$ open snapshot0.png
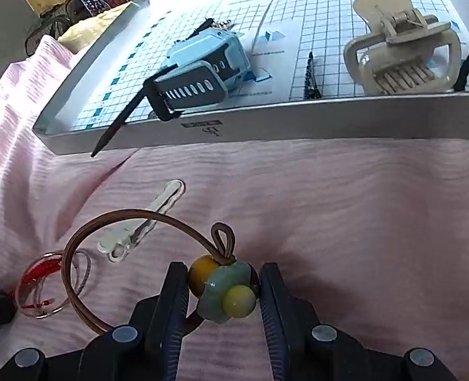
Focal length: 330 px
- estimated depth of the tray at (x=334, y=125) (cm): 14.6
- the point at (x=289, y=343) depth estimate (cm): 7.6
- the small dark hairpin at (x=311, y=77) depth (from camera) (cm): 18.4
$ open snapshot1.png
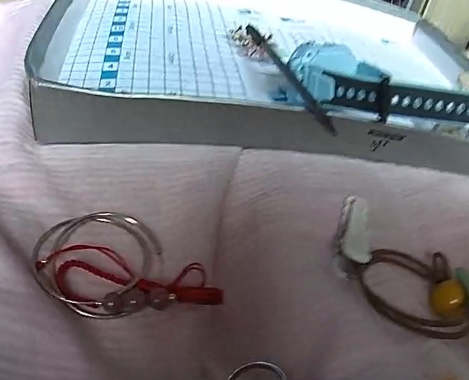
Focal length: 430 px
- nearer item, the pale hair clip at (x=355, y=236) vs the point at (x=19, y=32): pale hair clip at (x=355, y=236)
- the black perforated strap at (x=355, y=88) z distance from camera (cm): 21.2
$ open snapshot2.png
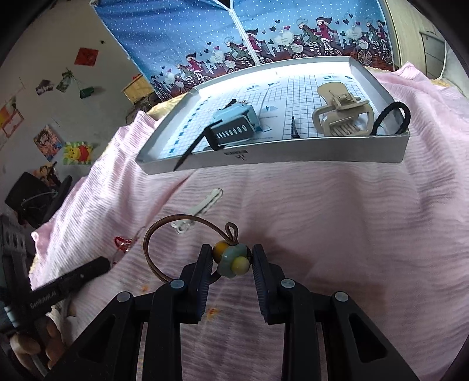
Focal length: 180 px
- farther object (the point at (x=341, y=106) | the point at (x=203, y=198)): point at (x=203, y=198)
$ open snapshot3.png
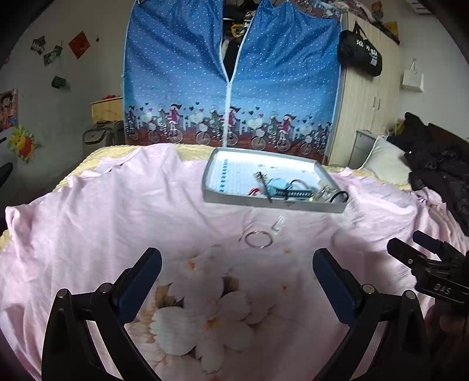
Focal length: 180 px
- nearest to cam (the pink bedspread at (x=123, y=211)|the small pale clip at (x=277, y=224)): pink bedspread
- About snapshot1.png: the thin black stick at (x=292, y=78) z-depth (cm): 22.6
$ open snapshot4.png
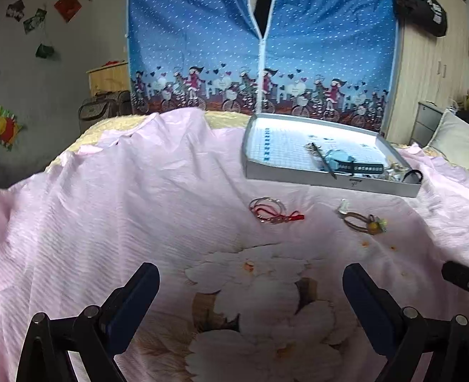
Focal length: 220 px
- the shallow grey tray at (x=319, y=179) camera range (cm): 32.8
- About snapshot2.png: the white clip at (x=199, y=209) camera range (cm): 17.0
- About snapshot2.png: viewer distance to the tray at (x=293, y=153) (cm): 14.6
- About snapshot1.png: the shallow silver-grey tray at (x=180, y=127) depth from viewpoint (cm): 20.5
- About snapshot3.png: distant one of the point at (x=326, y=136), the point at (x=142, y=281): point at (x=326, y=136)
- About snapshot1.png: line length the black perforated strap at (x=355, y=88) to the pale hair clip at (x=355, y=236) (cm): 7.8
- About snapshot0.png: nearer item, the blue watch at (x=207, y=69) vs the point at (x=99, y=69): blue watch at (x=207, y=69)
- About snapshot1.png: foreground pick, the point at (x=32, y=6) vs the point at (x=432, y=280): point at (x=432, y=280)
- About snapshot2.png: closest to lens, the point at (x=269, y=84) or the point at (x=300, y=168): point at (x=300, y=168)
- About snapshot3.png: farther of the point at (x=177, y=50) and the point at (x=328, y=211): point at (x=177, y=50)
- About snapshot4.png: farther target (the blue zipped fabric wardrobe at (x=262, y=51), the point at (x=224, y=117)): blue zipped fabric wardrobe at (x=262, y=51)
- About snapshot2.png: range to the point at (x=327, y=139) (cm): 12.1
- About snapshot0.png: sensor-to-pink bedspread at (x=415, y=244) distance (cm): 10.8
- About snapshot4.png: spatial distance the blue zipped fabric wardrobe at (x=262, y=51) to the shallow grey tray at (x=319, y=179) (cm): 89.4
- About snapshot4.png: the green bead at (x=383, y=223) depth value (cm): 24.4
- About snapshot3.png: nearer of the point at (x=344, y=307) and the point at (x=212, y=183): point at (x=344, y=307)
